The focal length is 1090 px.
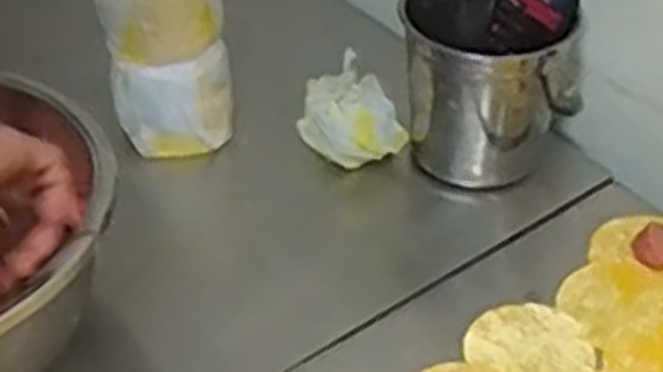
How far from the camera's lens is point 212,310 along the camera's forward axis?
0.78 m

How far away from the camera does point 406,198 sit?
0.87 m

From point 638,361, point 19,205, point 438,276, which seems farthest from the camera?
point 438,276

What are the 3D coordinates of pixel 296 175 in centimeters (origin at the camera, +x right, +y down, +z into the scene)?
(-2.9, -0.9, 90.1)

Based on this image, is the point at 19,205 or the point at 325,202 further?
the point at 325,202

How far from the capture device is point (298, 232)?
0.85 metres

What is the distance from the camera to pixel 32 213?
0.59m

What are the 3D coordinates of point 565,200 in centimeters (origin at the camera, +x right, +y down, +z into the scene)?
(18.1, 1.1, 83.9)

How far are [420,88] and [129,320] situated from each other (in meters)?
0.28

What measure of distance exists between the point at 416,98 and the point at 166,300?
24.4 centimetres

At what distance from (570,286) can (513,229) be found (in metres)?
0.08

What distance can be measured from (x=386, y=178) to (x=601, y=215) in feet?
0.57

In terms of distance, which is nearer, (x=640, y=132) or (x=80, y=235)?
(x=80, y=235)

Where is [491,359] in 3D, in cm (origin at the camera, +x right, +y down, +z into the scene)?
(10.5, 11.4, 71.5)

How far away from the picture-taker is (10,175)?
22.22 inches

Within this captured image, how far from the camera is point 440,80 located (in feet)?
2.65

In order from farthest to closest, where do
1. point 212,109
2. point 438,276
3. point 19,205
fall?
point 212,109 → point 438,276 → point 19,205

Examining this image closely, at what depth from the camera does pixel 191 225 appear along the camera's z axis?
2.797 feet

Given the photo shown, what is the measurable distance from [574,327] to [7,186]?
38.3 cm

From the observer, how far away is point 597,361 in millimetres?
714

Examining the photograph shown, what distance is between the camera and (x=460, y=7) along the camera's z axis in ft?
2.78

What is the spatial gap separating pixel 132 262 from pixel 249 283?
88 mm

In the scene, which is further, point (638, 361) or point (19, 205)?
point (638, 361)
